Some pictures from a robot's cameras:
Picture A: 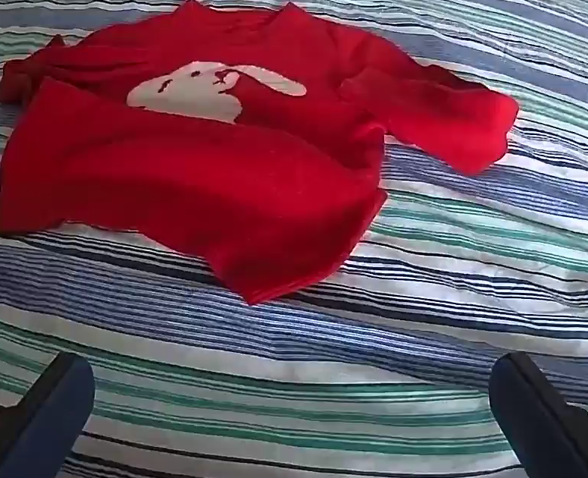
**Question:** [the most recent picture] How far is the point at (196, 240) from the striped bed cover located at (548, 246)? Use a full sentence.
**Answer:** The 3D distance between the point at (196, 240) and the striped bed cover located at (548, 246) comes to 11.4in.

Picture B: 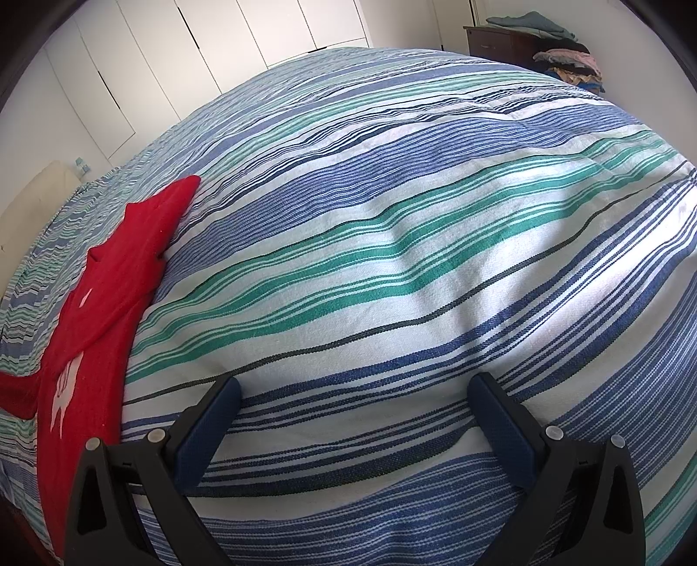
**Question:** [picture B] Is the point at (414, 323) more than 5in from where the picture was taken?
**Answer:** no

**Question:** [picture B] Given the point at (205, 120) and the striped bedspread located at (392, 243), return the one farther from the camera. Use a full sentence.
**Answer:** When the point at (205, 120) and the striped bedspread located at (392, 243) are compared by camera distance, the farther is the point at (205, 120).

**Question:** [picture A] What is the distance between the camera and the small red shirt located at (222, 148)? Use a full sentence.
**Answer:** The small red shirt located at (222, 148) is at a depth of 14.1in.

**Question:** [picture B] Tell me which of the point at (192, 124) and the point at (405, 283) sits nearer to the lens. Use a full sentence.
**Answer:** Of the point at (192, 124) and the point at (405, 283), the one in front from the camera's view is the point at (405, 283).

